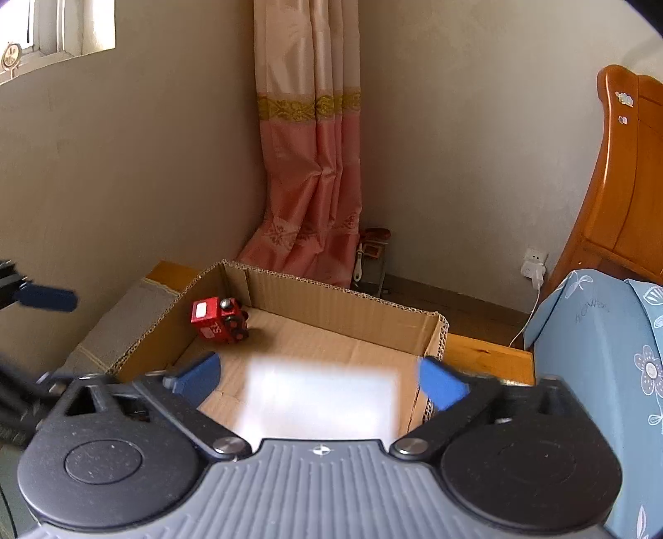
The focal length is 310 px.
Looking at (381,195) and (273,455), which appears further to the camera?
(381,195)

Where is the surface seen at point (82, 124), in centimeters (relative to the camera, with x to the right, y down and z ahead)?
(-33.0, -22.3, 28.8)

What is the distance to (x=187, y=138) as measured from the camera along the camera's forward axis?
499 millimetres

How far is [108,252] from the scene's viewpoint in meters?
0.41

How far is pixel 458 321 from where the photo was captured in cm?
107.3

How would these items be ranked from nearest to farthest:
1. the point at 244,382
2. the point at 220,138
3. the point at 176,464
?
the point at 176,464, the point at 244,382, the point at 220,138

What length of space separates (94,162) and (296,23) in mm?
443

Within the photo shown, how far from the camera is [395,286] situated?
115.0 cm

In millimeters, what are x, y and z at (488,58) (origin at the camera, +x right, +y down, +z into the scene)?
(465, -625, 583)

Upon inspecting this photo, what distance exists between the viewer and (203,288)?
317mm

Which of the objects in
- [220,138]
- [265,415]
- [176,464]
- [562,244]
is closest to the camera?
[176,464]

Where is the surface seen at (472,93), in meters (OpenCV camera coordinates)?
(0.429, -0.541, 0.669)

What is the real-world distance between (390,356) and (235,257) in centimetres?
57.7

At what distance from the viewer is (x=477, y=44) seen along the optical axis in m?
0.57

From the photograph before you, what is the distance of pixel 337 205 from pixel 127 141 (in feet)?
1.67

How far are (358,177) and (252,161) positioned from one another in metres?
0.28

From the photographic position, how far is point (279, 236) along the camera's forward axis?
2.451 feet

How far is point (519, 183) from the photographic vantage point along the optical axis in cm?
76.7

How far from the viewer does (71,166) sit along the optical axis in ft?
0.98

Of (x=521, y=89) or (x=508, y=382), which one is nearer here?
(x=508, y=382)

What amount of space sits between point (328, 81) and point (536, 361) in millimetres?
909

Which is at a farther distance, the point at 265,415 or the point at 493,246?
the point at 493,246

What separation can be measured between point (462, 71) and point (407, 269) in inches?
28.55
